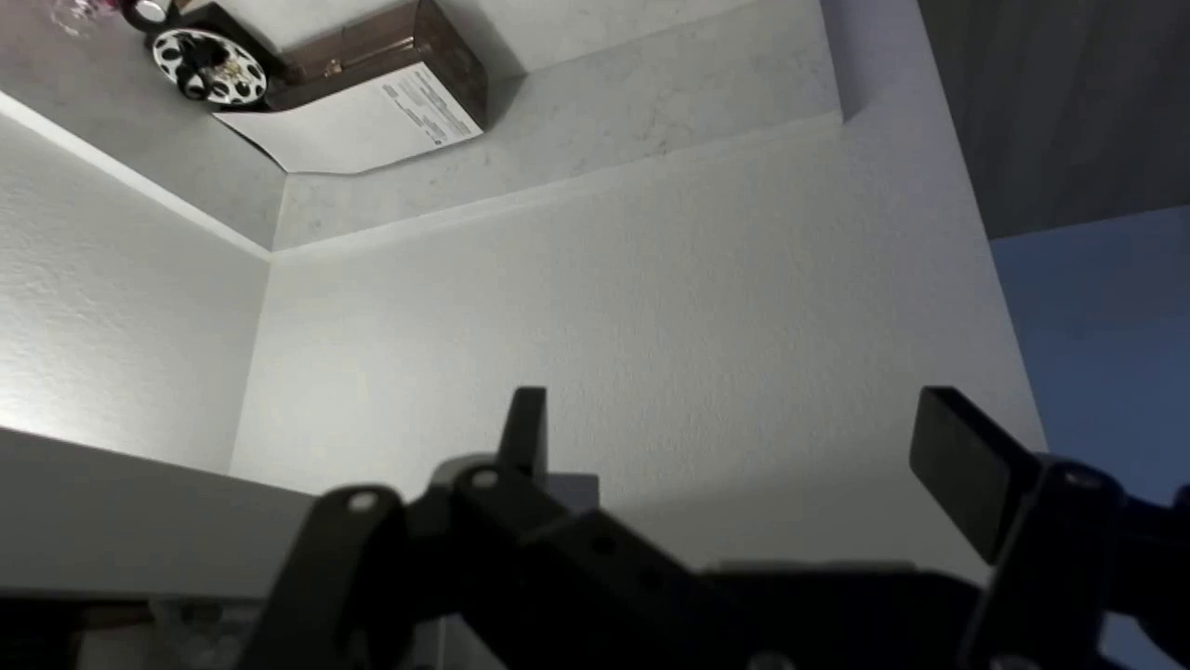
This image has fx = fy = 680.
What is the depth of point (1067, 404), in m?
1.163
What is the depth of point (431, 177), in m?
0.744
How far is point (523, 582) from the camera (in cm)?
9.7
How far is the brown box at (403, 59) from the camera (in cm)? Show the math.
True span ≈ 19.4 cm
Endpoints: (292, 50), (483, 66)
Span in pixels = √((483 − 292)² + (66 − 50)²) = 192 px
Depth = focal length × true span / span in pixels = 680 × 19.4 / 192 = 68.7 cm
